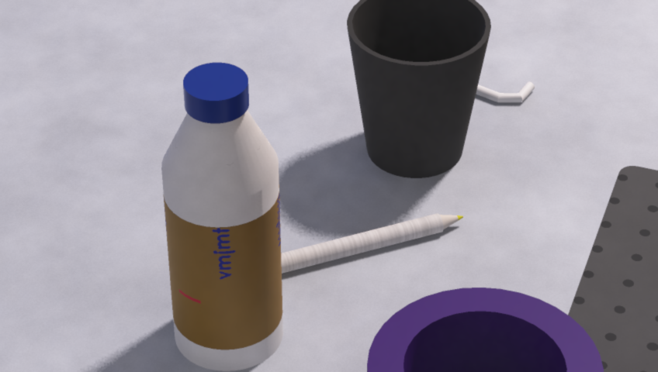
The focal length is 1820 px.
What is the Euclidean distance between the cup at (x=417, y=94) and the pen at (x=365, y=241)?
A. 15.5 cm B. 8.4 cm
Answer: B. 8.4 cm
In terms of distance to the camera, which is greater: the cup at (x=417, y=94) or the bottle at (x=223, y=225)?
A. the bottle B. the cup
Answer: B. the cup
So how far is the point at (x=175, y=125) from the bottle at (x=223, y=225)?
A. 22.9 cm B. 4.8 cm C. 10.5 cm D. 50.0 cm
Answer: A. 22.9 cm
the depth at the pen at (x=365, y=241)?
A. 193.8 cm B. 97.8 cm
Answer: B. 97.8 cm
Hey, which is nearer the camera, the point at (x=112, y=181) or the point at (x=209, y=265)?
A. the point at (x=209, y=265) B. the point at (x=112, y=181)
Answer: A. the point at (x=209, y=265)
